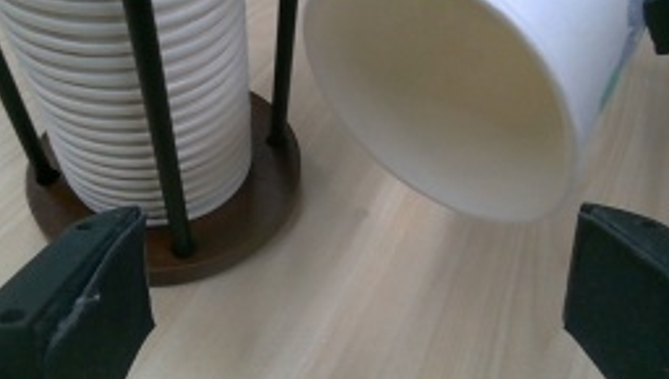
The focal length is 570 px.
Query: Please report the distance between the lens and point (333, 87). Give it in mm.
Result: 147 mm
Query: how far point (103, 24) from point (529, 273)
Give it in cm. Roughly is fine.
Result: 17 cm
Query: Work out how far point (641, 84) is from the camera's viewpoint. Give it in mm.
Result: 321 mm
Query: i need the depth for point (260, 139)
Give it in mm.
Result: 237 mm
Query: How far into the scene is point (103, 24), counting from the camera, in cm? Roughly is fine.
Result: 14 cm
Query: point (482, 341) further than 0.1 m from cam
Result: Yep
